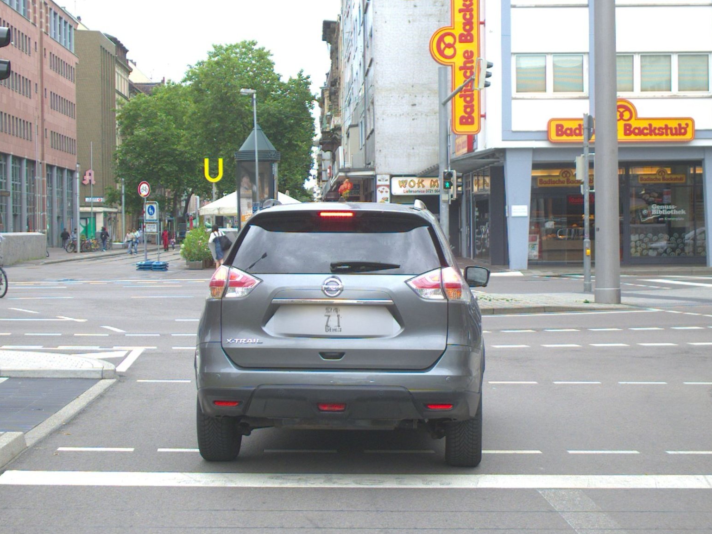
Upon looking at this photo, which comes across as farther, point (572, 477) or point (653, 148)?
point (653, 148)

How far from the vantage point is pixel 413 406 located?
8.97m

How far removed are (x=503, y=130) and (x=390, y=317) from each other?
41411 millimetres

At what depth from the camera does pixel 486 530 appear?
817 centimetres

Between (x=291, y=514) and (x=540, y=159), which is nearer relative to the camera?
(x=291, y=514)

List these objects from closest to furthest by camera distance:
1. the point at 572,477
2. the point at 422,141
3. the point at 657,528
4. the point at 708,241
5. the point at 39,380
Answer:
the point at 657,528 < the point at 572,477 < the point at 39,380 < the point at 708,241 < the point at 422,141

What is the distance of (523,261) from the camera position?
49378mm

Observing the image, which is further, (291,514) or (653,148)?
(653,148)

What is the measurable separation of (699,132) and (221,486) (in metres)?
41.2

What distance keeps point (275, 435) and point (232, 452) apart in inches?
12.0

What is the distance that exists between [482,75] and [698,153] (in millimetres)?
7246

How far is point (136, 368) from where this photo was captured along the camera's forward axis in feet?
55.6

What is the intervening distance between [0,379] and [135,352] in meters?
3.37

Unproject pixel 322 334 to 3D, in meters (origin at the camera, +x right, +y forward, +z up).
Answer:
(-0.19, 9.15, -0.39)

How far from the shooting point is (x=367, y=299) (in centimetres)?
909

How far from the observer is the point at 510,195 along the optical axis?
5348cm

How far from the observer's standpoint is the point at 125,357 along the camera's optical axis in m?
18.2

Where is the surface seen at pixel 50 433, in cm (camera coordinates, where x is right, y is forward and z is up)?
(-222, 1152, -120)

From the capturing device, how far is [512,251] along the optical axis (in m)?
53.4

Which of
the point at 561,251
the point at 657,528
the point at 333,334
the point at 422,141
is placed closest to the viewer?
the point at 657,528

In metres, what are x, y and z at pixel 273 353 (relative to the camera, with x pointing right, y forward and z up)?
(-0.48, 9.12, -0.49)

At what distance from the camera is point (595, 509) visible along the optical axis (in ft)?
28.9

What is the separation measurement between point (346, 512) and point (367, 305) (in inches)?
47.1
